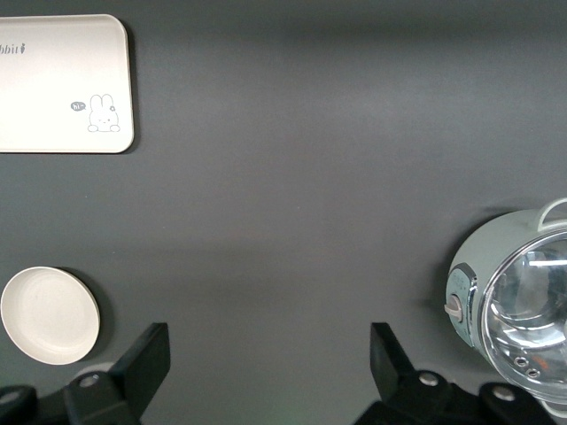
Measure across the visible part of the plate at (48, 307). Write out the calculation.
True span ~ 20.2 cm
Opposite edges: (12, 277), (87, 352)
Apparent span = sqrt((87 - 12)**2 + (352 - 277)**2) = 106 px
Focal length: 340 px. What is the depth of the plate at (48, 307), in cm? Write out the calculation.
Depth = focal length * true span / apparent span = 340 * 20.2 / 106 = 64.8 cm
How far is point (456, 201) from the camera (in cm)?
54.8
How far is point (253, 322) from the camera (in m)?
0.624
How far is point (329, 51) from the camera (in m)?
0.531
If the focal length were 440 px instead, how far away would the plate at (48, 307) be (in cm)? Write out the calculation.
Depth = focal length * true span / apparent span = 440 * 20.2 / 106 = 83.8 cm
